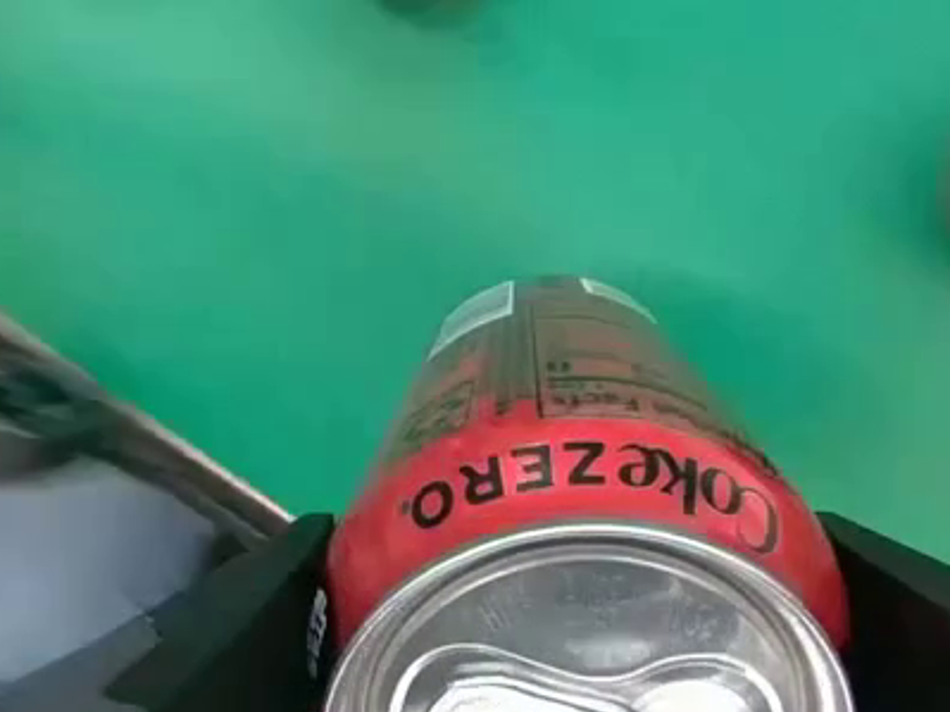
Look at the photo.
### Could you tell me the side and height adjustment to line the gripper up with the red Coke Zero can seen at (575, 536)? A rough figure will do. Answer in a sentence.
You point straight at the red Coke Zero can seen at (575, 536) after moving 0 centimeters left and 2 centimeters up.

